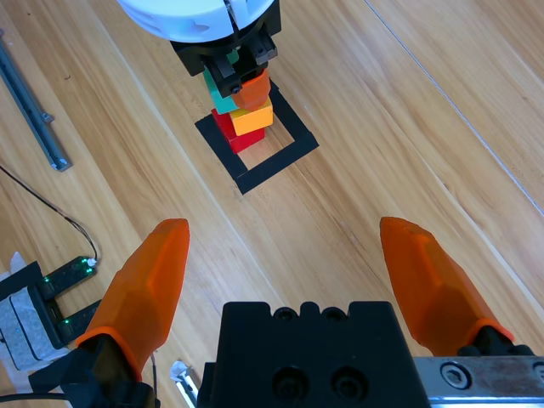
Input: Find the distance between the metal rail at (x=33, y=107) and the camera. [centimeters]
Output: 37.5 cm
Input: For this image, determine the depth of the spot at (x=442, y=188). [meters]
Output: 0.363 m
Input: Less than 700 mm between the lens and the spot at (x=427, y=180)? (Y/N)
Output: Y
